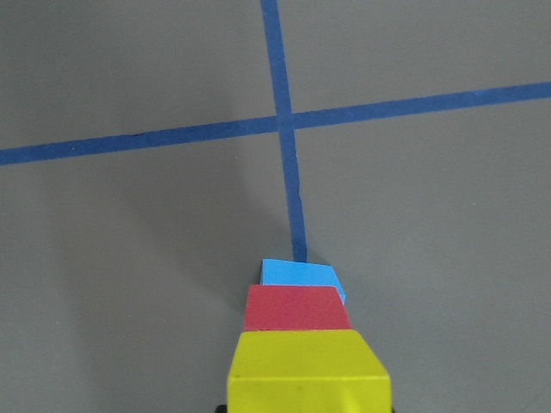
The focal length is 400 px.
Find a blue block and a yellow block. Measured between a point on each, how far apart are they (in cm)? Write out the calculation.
Blue block: pixel (278, 273), depth ≈ 25.4 cm
Yellow block: pixel (314, 370), depth ≈ 13.3 cm
Offset across the image ≈ 1.7 cm
Depth offset = 25.4 - 13.3 = 12.1 cm
Distance = sqrt(offset across the image^2 + depth offset^2) = sqrt(1.7^2 + 12.1^2) = 12.2 cm
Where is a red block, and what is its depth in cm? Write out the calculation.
Pixel: (276, 307)
Edge pixels: (246, 308), (342, 306)
Apparent size = sqrt((342 - 246)^2 + (308 - 306)^2) = 96 px
Real size ≈ 4.8 cm
Distance from the camera = focal length * real size / apparent size = 400 * 4.8 / 96 = 20.0 cm
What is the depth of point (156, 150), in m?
0.257
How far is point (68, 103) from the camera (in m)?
0.250
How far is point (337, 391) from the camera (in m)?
0.128
